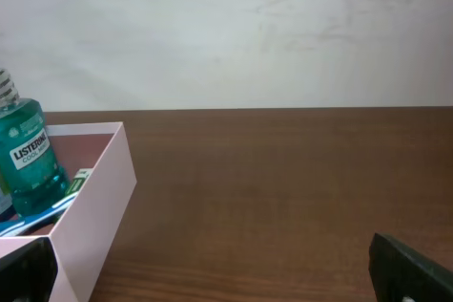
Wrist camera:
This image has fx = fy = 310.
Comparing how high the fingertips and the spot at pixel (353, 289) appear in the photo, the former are higher.
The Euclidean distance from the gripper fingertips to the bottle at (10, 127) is 31.5 cm.
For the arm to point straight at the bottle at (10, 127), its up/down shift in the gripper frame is 5.3 cm down.
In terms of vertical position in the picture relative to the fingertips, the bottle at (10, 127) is further up.
